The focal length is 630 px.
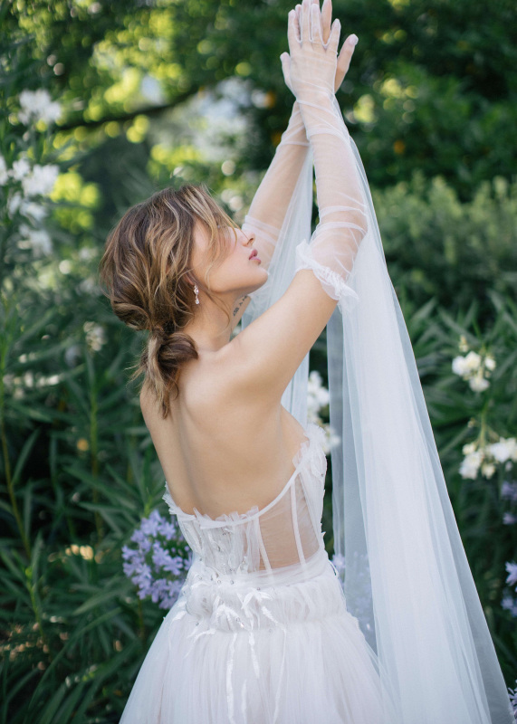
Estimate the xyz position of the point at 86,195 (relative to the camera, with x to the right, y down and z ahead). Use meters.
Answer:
(-2.82, -2.74, 10.38)

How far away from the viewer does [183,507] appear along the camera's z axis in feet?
4.90

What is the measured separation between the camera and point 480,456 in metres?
2.24

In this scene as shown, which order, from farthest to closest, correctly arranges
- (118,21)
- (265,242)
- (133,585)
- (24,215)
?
(118,21)
(24,215)
(133,585)
(265,242)

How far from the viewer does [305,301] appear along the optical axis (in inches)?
48.8

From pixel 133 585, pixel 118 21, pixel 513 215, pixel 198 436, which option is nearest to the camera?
pixel 198 436

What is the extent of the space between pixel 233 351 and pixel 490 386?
1.44 metres

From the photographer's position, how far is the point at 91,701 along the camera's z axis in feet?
7.27

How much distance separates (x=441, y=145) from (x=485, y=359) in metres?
2.60

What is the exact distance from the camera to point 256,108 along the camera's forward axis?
5.57m

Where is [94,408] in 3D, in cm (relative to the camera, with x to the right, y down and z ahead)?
(-72, 20, 276)

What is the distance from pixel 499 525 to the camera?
2.53m

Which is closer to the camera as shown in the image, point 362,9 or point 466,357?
point 466,357

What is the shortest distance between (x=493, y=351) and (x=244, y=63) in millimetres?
3938

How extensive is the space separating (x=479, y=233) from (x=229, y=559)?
2847 mm

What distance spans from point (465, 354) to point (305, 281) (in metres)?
1.47

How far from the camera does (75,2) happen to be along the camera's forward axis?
12.3 ft

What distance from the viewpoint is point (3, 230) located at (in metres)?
2.79

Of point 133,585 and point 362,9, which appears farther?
point 362,9

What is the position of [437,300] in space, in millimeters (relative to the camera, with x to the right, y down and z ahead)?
(1069, -370, 3771)

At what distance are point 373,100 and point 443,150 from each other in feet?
2.61

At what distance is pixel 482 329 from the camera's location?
3.61 meters

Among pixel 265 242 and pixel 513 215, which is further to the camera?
pixel 513 215
